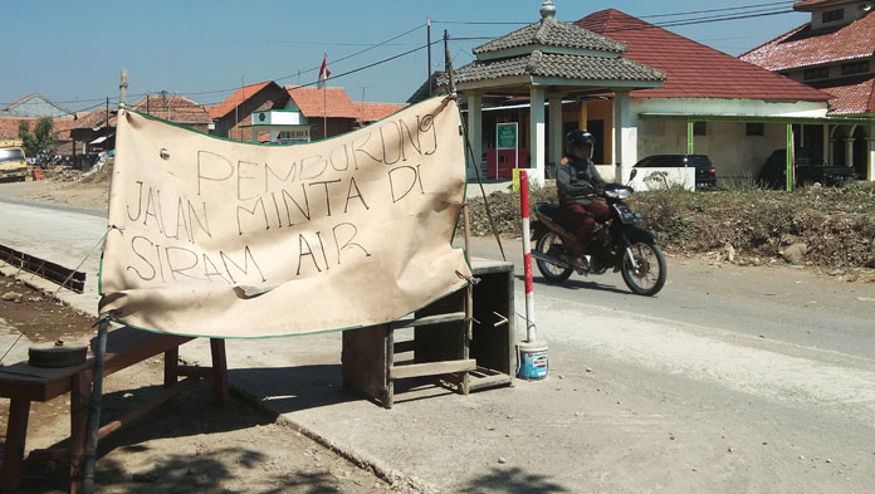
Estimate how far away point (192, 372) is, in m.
5.992
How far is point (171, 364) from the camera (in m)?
5.914
